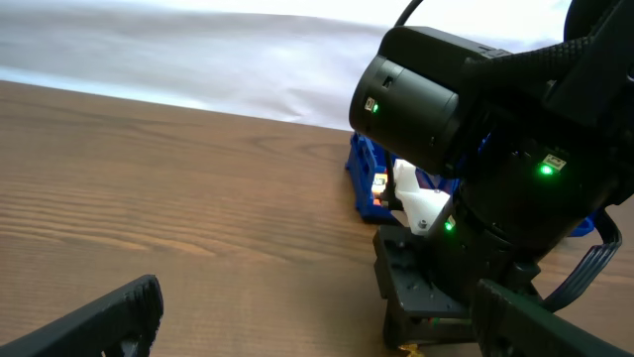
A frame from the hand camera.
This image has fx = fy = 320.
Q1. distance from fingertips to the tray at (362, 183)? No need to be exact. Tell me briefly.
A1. approx 32 cm

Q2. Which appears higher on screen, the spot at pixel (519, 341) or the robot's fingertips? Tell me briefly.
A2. The robot's fingertips are higher in the photo.

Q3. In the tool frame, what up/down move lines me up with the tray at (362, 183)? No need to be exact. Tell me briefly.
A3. It's 11 cm down in the gripper's frame.

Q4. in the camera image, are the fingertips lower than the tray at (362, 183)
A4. Yes.

